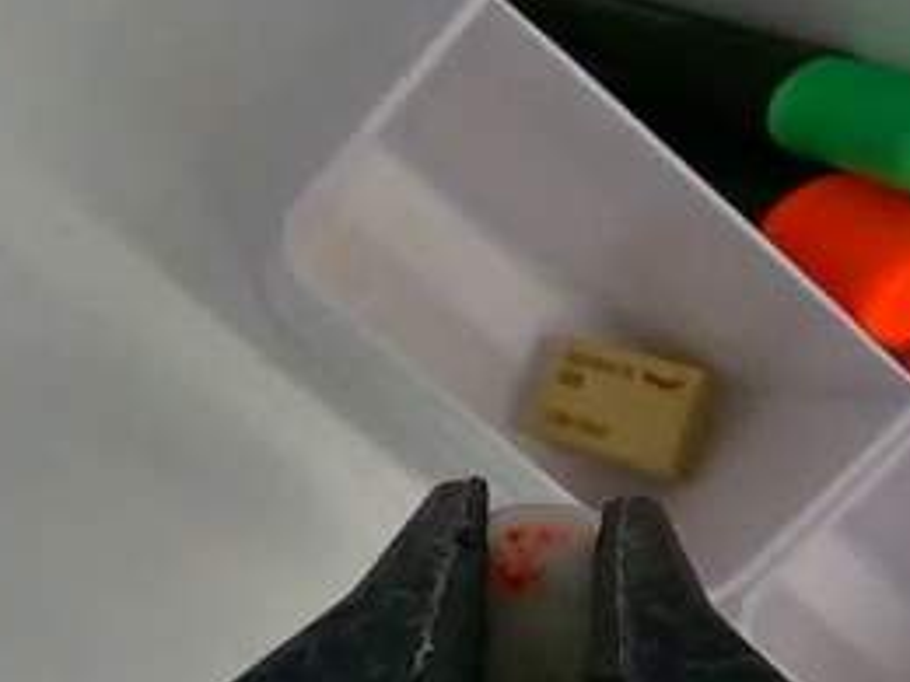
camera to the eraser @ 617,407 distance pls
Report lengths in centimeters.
around 27.2 centimeters
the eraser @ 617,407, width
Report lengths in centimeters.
around 2.2 centimeters
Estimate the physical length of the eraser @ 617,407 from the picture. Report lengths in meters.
around 0.036 meters
